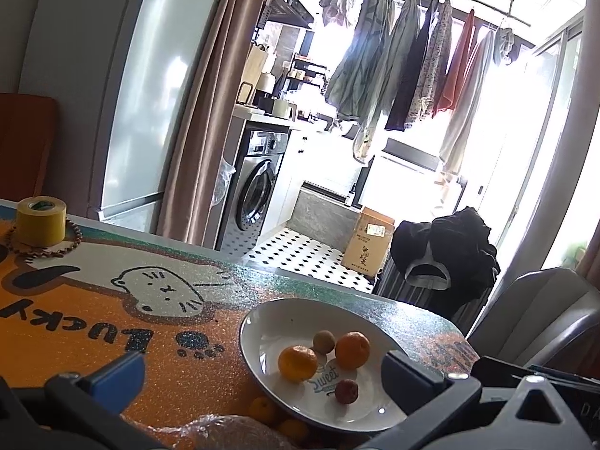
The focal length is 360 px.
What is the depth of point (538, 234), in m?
1.06
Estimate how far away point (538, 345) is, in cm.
78.2
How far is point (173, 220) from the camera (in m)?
1.31
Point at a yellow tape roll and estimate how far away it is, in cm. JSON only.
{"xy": [40, 215], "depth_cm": 42.4}
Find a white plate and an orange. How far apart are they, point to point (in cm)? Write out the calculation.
White plate: at (278, 324), depth ~ 41.4 cm
Orange: at (353, 348), depth ~ 38.6 cm
Offset across the image ~ 8.7 cm
Depth offset = 41.4 - 38.6 = 2.8 cm
Distance = sqrt(offset across the image**2 + depth offset**2) = sqrt(8.7**2 + 2.8**2) = 9.1 cm
